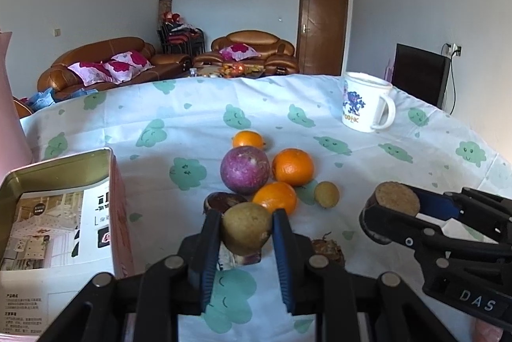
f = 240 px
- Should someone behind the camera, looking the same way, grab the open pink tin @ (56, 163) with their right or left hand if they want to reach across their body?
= right
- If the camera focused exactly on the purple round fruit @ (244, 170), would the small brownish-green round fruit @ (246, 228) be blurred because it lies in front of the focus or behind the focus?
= in front of the focus
